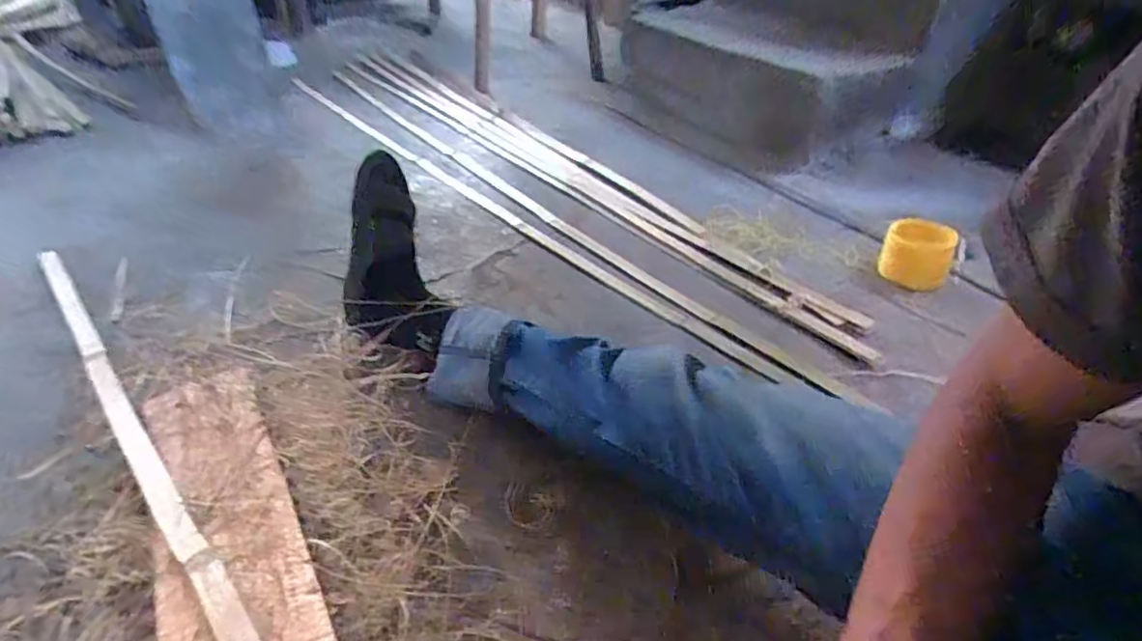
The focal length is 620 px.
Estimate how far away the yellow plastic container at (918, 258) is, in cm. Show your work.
Edges: (882, 242), (955, 264)
Real span ≈ 12.3 cm
Span in the image = √((955 - 882)² + (264 - 242)²) = 76 px
Distance = focal length · real span / span in the image = 620 · 12.3 / 76 = 100.3 cm
